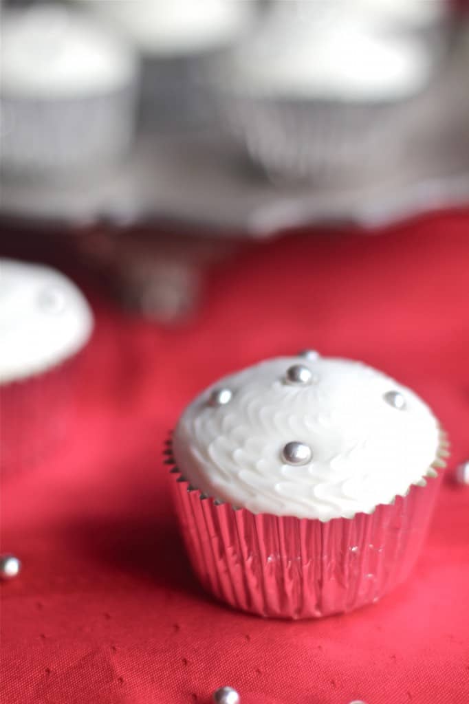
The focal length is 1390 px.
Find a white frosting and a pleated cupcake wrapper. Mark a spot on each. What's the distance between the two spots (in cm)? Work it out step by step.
White frosting: pixel (319, 420), depth: about 33.6 cm
Pleated cupcake wrapper: pixel (302, 549), depth: about 33.1 cm
Offset across the image: about 3.1 cm
Depth offset = 33.6 - 33.1 = 0.5 cm
Distance = sqrt(offset across the image^2 + depth offset^2) = sqrt(3.1^2 + 0.5^2) = 3.1 cm
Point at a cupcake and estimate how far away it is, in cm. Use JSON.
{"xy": [304, 485], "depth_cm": 32.6}
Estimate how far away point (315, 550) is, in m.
0.33
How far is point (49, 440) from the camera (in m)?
0.43
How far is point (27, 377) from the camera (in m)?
0.40
